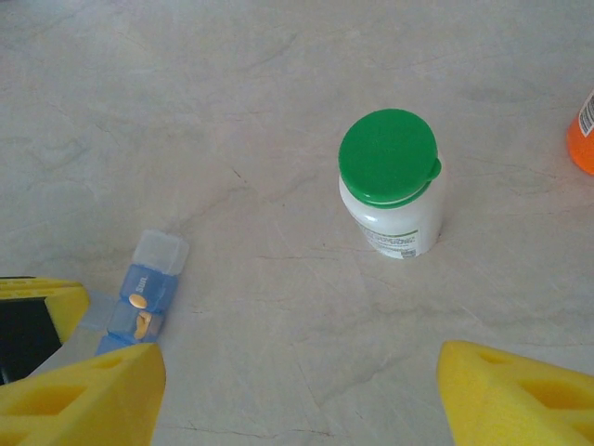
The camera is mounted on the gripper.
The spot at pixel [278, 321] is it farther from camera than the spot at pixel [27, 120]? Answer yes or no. no
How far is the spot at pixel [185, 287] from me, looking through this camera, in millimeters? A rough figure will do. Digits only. 291
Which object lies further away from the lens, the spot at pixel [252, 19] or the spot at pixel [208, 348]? spot at pixel [252, 19]
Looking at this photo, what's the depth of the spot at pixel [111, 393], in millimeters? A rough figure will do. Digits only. 69
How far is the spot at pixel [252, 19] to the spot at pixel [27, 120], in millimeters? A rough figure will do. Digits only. 303
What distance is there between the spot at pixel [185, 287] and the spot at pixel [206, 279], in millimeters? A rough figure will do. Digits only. 20
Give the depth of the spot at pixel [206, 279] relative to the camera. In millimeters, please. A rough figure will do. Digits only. 287
